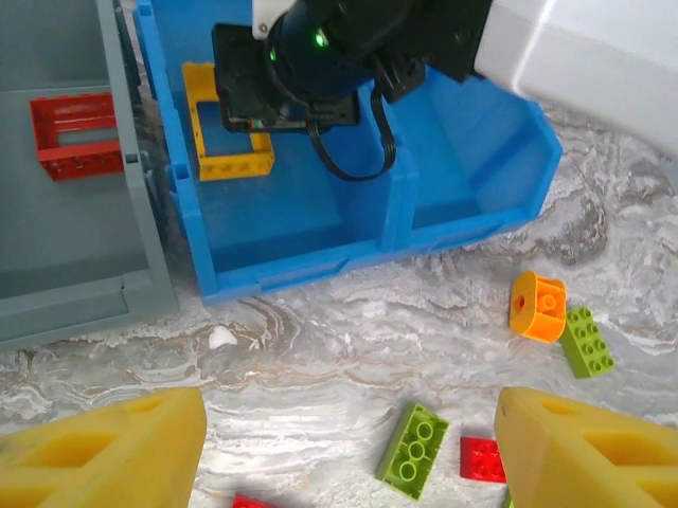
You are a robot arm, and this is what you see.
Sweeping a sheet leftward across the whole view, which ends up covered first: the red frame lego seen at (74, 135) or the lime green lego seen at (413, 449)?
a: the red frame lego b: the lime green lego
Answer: b: the lime green lego
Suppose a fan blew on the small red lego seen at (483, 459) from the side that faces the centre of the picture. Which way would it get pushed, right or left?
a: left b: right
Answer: b: right
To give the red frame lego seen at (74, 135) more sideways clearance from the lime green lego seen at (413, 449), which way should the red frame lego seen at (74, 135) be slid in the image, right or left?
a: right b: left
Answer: b: left
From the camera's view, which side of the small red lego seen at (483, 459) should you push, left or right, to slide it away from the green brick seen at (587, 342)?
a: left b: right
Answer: b: right
